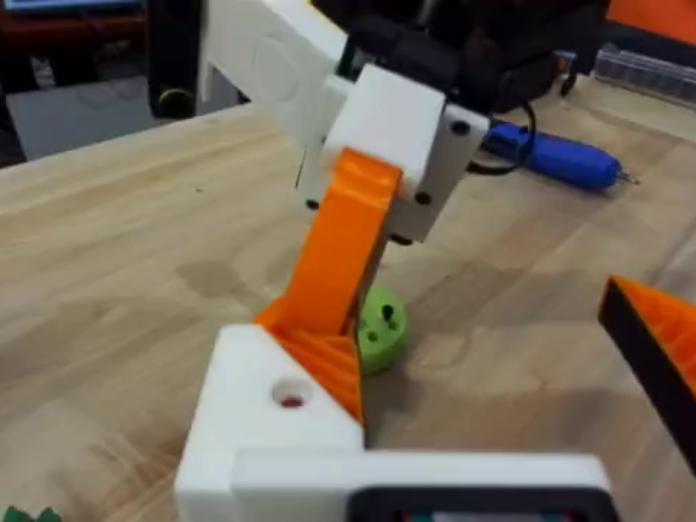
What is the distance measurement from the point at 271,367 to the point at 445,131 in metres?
0.128

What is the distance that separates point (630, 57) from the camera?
761 mm

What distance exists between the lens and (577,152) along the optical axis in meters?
0.587

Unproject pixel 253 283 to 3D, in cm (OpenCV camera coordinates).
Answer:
(-7.8, 1.9, 43.5)

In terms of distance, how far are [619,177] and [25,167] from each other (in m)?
0.671

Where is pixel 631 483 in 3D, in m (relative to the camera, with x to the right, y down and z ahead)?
(0.171, 0.134, 0.313)

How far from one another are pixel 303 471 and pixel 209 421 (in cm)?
2.4

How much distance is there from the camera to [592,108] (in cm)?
81.8

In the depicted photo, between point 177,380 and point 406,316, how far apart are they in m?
0.175

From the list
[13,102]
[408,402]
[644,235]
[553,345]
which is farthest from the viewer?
[13,102]

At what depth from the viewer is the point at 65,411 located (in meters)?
0.329

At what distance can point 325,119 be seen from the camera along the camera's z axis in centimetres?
22.2

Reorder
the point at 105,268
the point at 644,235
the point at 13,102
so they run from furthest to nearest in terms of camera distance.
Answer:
1. the point at 13,102
2. the point at 644,235
3. the point at 105,268

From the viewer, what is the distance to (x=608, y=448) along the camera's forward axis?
0.332 m

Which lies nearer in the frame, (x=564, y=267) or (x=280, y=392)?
(x=280, y=392)

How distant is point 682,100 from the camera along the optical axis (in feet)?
2.393

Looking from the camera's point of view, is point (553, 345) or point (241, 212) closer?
point (553, 345)

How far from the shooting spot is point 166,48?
279mm

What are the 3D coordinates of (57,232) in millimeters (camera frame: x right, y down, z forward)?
(-255, -25, 471)

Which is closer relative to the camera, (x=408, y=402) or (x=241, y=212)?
(x=408, y=402)

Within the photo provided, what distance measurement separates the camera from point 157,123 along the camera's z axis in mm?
1567

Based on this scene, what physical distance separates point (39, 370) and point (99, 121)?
131.1cm

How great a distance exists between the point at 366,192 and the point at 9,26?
1.449 m
